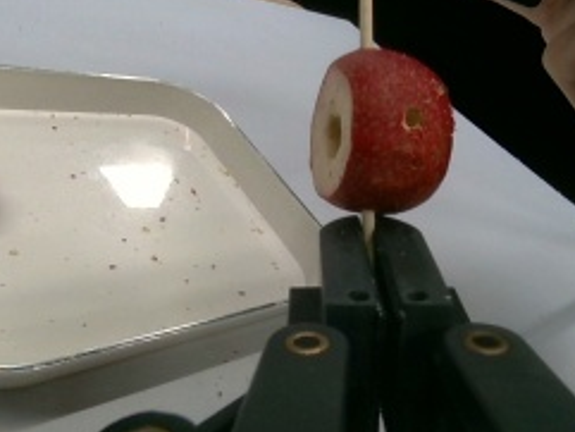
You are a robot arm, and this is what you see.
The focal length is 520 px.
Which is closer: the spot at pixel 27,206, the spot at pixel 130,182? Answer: Between the spot at pixel 27,206 and the spot at pixel 130,182, the one more in the foreground is the spot at pixel 27,206.
